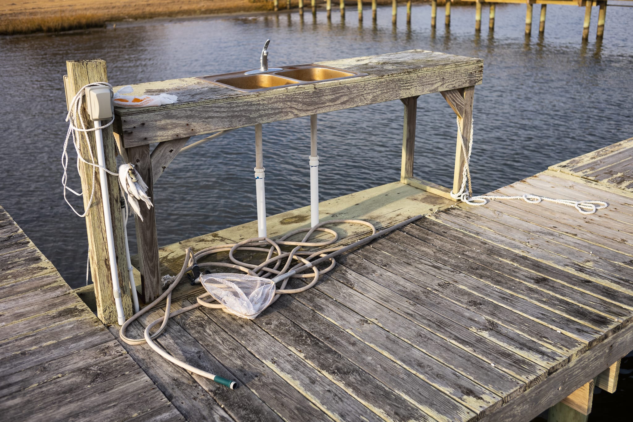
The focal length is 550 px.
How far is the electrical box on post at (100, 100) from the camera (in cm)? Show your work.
Endpoints: (98, 85), (98, 120)
Physical size ≈ 18.1 cm
Size in the image = 120 - 85 = 35 px
Distance from the camera = focal length × physical size / size in the image = 550 × 18.1 / 35 = 284.4 cm
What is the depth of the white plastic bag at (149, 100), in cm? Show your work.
Endpoints: (113, 96), (177, 96)
Physical size ≈ 37.8 cm
Size in the image = 177 - 113 = 64 px
Distance from the camera = focal length × physical size / size in the image = 550 × 37.8 / 64 = 324.8 cm
